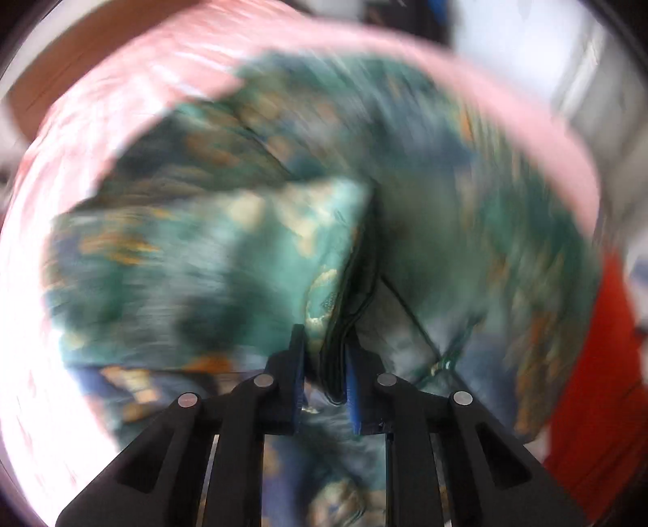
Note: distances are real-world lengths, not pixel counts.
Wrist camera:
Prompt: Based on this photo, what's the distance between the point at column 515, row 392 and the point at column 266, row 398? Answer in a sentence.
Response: Measured point to point, the point at column 515, row 392 and the point at column 266, row 398 are 16.0 cm apart.

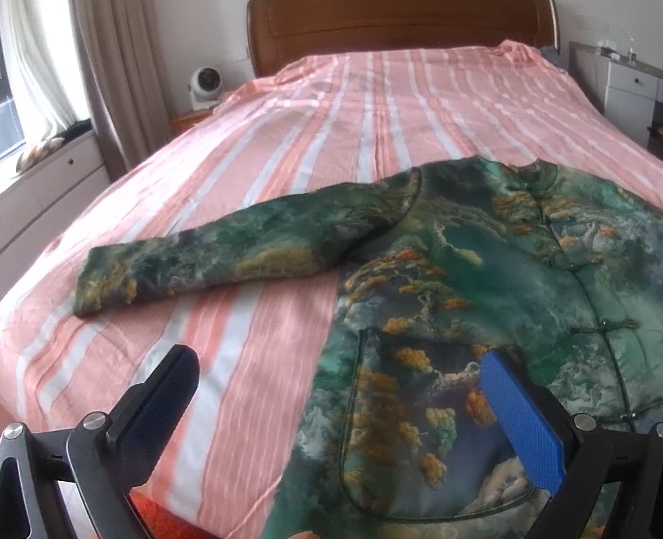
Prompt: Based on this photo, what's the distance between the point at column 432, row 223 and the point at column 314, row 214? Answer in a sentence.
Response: Measured point to point, the point at column 432, row 223 and the point at column 314, row 214 are 15.1 cm apart.

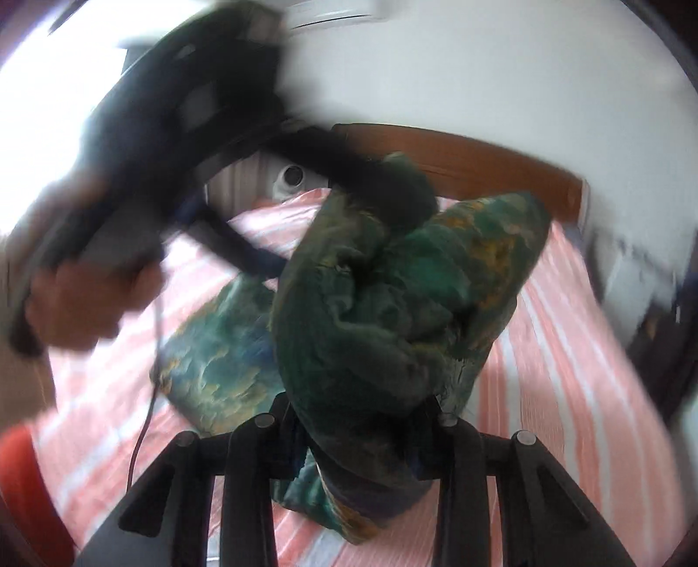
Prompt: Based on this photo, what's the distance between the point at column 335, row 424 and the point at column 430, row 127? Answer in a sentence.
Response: Measured point to point, the point at column 335, row 424 and the point at column 430, row 127 are 180.7 cm apart.

